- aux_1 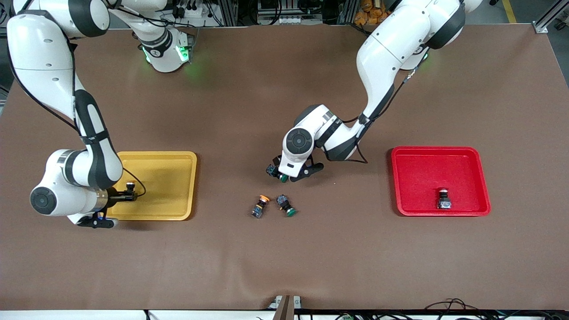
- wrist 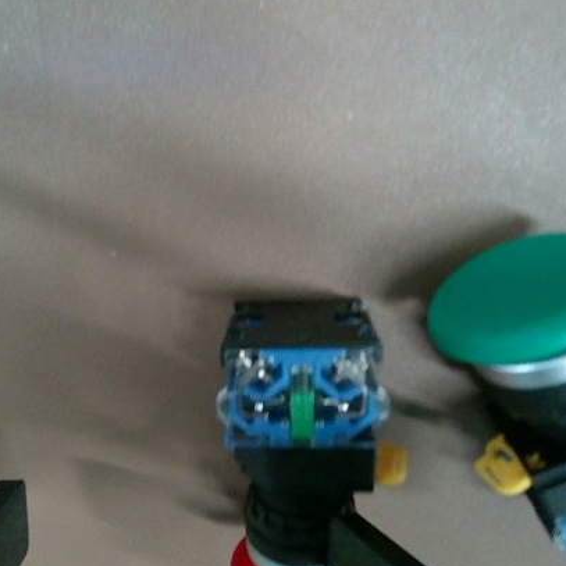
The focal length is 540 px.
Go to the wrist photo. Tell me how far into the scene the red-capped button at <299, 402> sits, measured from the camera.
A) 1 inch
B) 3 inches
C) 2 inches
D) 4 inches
D
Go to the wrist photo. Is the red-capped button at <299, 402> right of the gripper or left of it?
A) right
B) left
A
